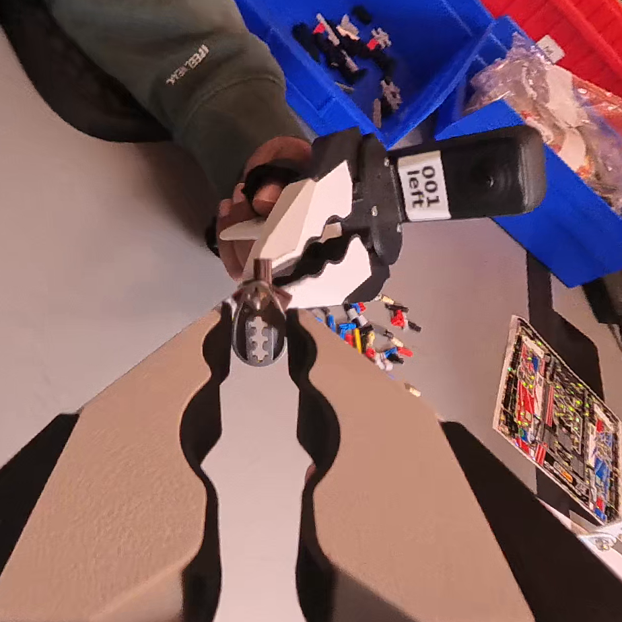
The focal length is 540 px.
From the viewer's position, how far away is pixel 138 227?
1.187 ft

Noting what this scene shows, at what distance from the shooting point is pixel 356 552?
0.069 metres

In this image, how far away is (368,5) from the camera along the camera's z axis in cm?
71.0

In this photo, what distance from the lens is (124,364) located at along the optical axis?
0.310m

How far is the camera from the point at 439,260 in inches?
22.78

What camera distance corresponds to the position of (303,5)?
2.084 feet

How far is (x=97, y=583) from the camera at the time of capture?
0.062m

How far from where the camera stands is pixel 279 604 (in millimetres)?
300
